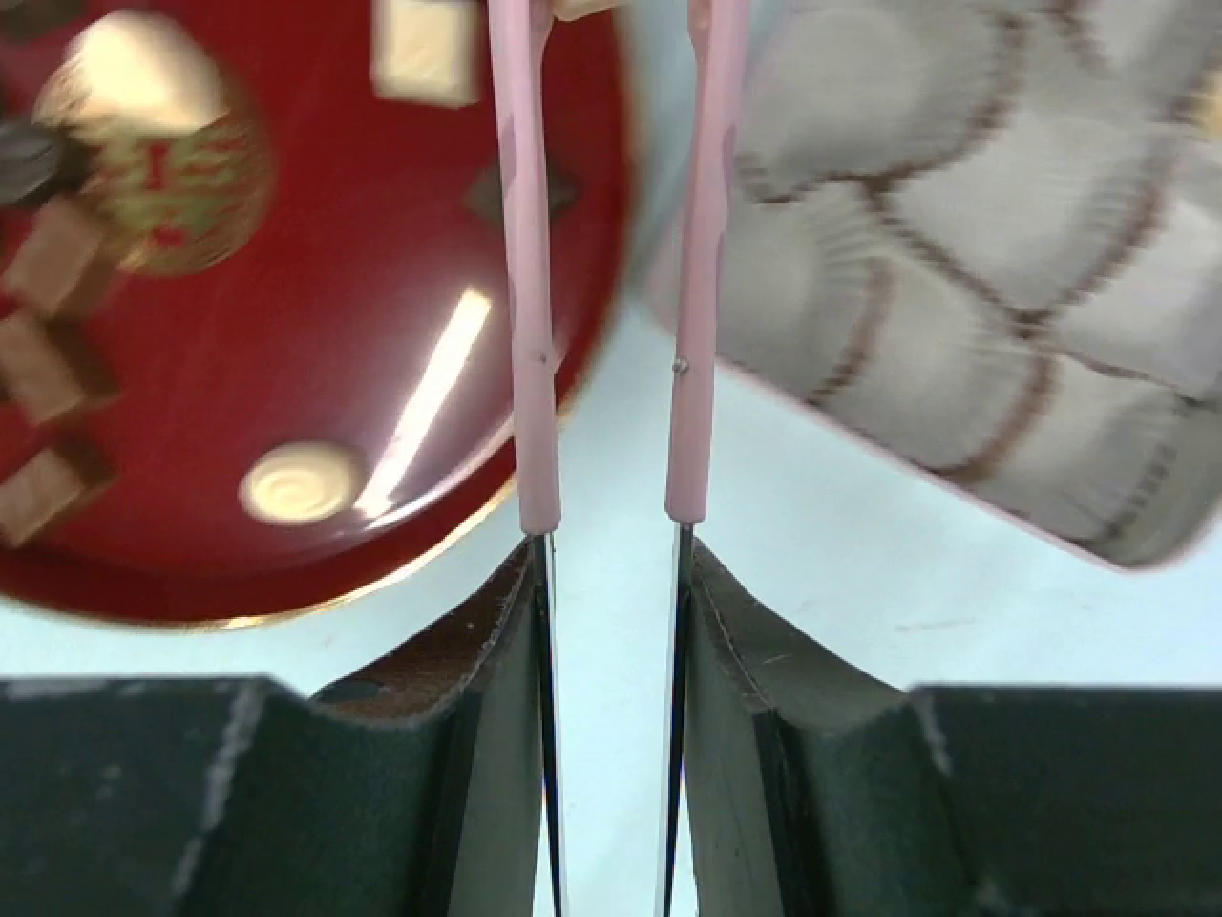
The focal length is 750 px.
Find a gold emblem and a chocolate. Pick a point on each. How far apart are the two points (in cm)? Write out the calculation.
Gold emblem: at (184, 199), depth ~ 23.5 cm
Chocolate: at (69, 472), depth ~ 24.3 cm
Difference across the image ~ 9.7 cm
Depth difference = 24.3 - 23.5 = 0.8 cm
Straight-line distance = sqrt(difference across the image**2 + depth difference**2) = sqrt(9.7**2 + 0.8**2) = 9.7 cm
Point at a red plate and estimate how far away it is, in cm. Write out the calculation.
Position in the image: (302, 339)
Edges: (228, 617), (370, 85)
Span in the image = sqrt((370 - 228)**2 + (617 - 85)**2) = 551 px
Physical span ~ 18.0 cm
Distance from the camera = focal length * physical span / span in the image = 750 * 18.0 / 551 = 24.5 cm
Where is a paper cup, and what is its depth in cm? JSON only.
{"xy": [867, 86], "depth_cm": 23.0}
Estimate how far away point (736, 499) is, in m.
0.272
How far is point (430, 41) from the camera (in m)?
0.214
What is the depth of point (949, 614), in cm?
28.7
